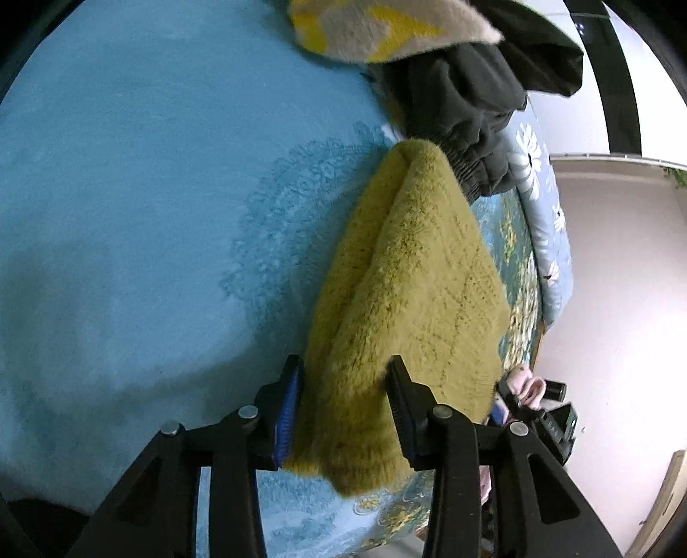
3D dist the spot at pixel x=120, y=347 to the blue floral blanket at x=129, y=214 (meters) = 0.069
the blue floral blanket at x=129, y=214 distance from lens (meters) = 0.098
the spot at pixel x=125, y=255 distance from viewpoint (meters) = 0.100
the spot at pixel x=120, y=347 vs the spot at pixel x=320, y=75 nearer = spot at pixel x=120, y=347
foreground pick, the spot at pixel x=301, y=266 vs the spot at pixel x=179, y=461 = spot at pixel x=179, y=461
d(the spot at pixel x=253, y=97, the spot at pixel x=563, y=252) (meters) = 1.132
